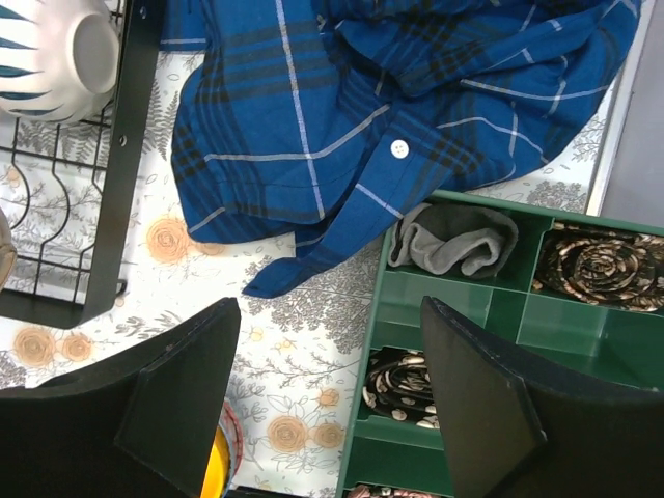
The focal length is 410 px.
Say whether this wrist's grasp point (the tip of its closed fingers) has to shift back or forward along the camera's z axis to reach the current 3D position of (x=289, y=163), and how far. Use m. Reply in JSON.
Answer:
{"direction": "forward", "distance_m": 0.100}

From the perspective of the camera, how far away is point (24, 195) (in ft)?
1.219

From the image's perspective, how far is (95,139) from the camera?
36.3cm

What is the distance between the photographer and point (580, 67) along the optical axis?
295 millimetres

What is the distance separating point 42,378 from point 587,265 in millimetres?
512

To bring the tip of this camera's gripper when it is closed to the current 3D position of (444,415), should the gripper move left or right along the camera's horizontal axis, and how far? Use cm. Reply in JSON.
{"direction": "right", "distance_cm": 3.4}

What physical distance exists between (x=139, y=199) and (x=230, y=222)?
0.105 meters

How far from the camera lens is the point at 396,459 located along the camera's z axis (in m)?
0.370

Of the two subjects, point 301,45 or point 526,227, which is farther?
point 526,227

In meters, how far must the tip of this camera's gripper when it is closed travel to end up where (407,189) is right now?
0.144

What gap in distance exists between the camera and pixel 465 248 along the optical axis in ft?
0.975

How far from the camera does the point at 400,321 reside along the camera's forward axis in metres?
0.379

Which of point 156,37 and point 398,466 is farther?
point 398,466

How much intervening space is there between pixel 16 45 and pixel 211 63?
11.7 cm

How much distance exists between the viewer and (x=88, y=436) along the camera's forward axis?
0.059m

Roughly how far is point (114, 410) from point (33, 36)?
28.3 cm

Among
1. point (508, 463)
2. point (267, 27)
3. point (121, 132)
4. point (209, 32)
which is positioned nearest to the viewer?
point (508, 463)

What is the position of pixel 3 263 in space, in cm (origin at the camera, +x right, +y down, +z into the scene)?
(-18.1, 0.5, 22.1)

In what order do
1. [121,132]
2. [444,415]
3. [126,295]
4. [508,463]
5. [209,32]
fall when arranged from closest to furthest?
[508,463] < [444,415] < [209,32] < [121,132] < [126,295]

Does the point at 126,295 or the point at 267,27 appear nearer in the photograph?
the point at 267,27

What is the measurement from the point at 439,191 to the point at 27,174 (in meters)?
0.365

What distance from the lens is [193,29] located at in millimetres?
339

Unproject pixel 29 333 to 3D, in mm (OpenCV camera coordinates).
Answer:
(-292, 77, 389)

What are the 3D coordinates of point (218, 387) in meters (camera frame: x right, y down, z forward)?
(-0.034, 0.040, 0.121)

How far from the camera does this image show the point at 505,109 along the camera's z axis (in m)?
0.320

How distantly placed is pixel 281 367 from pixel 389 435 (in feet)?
0.408

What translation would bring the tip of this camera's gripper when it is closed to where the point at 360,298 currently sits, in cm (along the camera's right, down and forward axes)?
(2.8, 2.2, 23.1)
